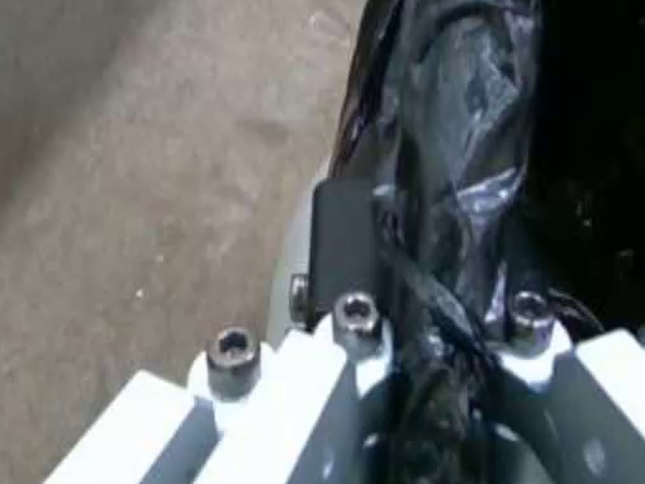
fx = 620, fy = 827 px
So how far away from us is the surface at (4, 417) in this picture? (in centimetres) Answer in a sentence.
Seen from the camera, the surface at (4, 417) lies at a depth of 46.2 centimetres.
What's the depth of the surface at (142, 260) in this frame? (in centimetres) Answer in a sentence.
In this image, the depth of the surface at (142, 260) is roughly 54.1 centimetres.
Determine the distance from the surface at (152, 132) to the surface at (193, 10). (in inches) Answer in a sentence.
As the crow flies, the surface at (152, 132) to the surface at (193, 10) is 5.4 inches.
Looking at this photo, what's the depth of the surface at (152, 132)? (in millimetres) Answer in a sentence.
In camera coordinates, the surface at (152, 132) has a depth of 593 millimetres.
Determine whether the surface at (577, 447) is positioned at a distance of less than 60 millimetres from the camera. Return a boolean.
False
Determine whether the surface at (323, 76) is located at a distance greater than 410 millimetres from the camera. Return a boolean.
True
